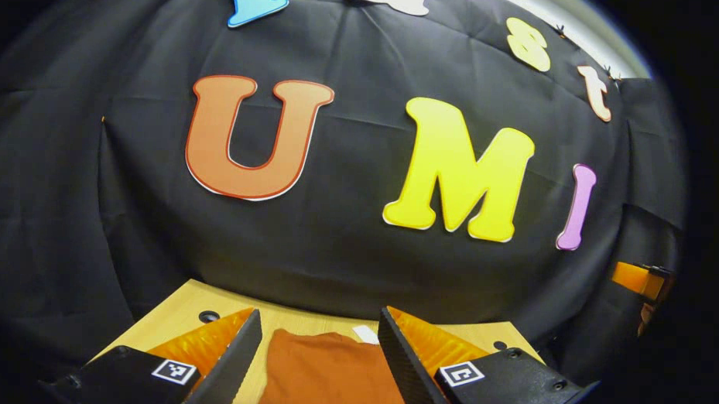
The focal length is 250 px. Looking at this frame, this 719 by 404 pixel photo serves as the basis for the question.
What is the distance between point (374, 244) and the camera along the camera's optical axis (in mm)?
520

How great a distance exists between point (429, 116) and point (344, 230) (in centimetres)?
32.2

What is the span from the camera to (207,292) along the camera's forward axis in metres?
0.54

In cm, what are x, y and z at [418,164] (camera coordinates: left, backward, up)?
(-11.9, -48.3, 8.5)

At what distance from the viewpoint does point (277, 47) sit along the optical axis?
0.43 meters

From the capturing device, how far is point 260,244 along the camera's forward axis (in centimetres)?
50.9

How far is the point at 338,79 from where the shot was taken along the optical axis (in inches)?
17.70

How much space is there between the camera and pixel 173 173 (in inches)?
17.86

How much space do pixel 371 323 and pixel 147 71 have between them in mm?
1000

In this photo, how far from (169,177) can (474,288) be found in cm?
84.0

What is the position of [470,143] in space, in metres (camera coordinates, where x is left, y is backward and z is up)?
(-0.244, -0.486, 0.143)

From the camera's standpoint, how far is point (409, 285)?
0.56 m

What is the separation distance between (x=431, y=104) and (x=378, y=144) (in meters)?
0.15

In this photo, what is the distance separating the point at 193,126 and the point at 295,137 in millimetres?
243

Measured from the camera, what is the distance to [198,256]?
1.716ft

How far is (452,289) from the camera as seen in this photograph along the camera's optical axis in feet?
1.89

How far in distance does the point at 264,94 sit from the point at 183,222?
39.2cm

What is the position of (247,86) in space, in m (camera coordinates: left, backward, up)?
(0.230, -0.437, 0.286)
